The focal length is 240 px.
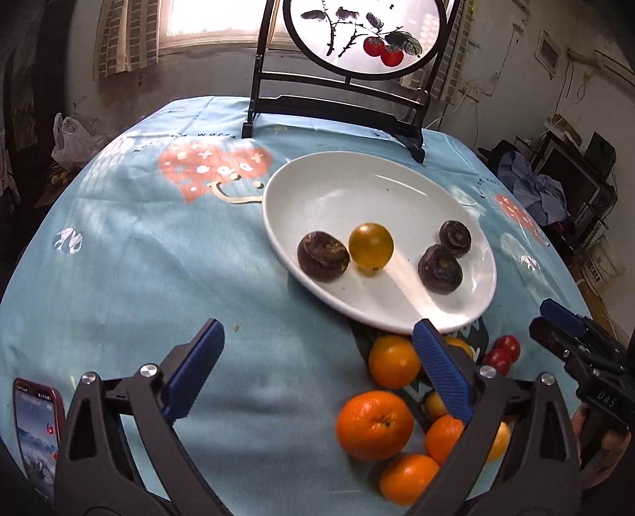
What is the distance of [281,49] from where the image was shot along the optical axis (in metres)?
0.74

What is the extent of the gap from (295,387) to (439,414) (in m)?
0.10

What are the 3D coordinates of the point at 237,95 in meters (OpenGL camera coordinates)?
(-0.350, 0.681, -0.867)

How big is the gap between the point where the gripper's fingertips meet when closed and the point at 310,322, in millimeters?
49

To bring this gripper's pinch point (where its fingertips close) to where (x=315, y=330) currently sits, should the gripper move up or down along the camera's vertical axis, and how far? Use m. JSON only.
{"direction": "down", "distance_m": 0.023}

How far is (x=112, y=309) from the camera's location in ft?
0.45

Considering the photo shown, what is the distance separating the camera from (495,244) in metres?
0.29

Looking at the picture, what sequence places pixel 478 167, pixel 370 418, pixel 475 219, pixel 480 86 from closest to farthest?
pixel 370 418 < pixel 475 219 < pixel 478 167 < pixel 480 86

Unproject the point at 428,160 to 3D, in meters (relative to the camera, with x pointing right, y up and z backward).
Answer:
(0.239, 0.196, -0.461)

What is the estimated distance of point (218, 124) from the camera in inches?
15.34

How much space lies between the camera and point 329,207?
26.5cm

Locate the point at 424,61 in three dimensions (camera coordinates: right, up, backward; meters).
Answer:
(0.203, 0.362, -0.326)

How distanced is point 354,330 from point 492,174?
61.2 cm

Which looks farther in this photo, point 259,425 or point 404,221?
point 404,221

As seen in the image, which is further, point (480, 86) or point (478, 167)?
point (480, 86)

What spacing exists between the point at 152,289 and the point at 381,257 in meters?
0.19

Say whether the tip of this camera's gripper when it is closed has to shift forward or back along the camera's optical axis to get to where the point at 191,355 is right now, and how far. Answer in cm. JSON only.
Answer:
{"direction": "back", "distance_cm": 5.3}

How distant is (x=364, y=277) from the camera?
207 mm

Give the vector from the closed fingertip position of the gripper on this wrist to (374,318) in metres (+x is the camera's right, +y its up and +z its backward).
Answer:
(0.036, -0.008, -0.018)

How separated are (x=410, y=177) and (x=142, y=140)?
42.5 centimetres

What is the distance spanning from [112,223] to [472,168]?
2.239 ft

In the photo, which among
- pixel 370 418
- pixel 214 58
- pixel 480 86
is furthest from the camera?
pixel 480 86

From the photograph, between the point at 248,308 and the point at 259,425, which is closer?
the point at 259,425

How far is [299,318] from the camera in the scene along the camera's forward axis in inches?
6.92

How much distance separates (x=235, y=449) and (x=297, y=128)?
1.553 ft

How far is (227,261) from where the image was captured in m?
0.19

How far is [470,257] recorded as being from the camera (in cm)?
24.7
